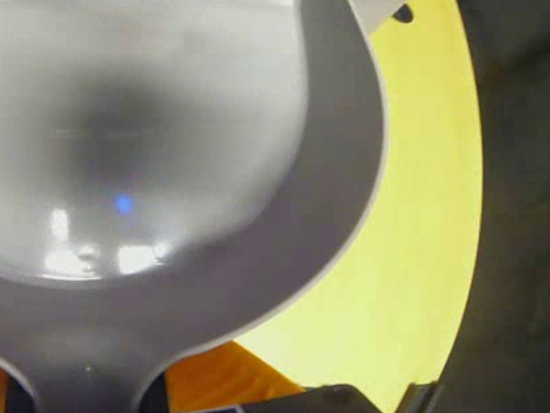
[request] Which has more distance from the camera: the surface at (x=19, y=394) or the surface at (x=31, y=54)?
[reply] the surface at (x=31, y=54)
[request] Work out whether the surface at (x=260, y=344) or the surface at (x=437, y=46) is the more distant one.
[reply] the surface at (x=437, y=46)
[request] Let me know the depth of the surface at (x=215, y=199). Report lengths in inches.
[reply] 6.2 inches
